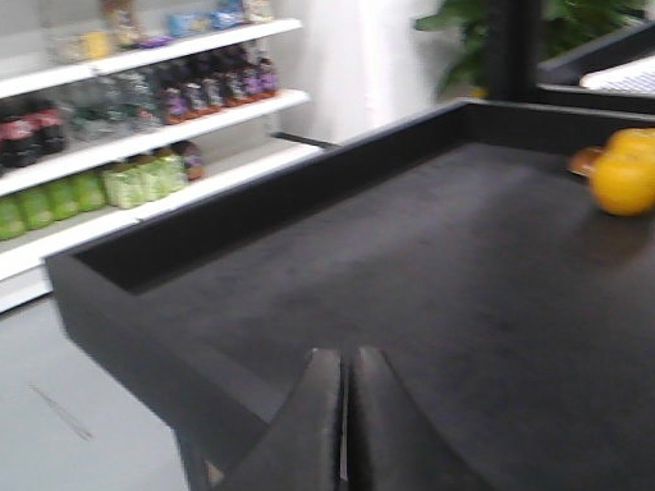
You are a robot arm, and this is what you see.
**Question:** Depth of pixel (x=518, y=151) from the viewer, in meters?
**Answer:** Approximately 1.02 meters

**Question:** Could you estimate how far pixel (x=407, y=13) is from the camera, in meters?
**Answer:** Approximately 2.74 meters

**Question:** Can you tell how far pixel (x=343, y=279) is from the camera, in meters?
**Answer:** Approximately 0.70 meters

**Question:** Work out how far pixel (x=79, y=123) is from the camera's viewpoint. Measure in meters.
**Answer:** Approximately 2.56 meters

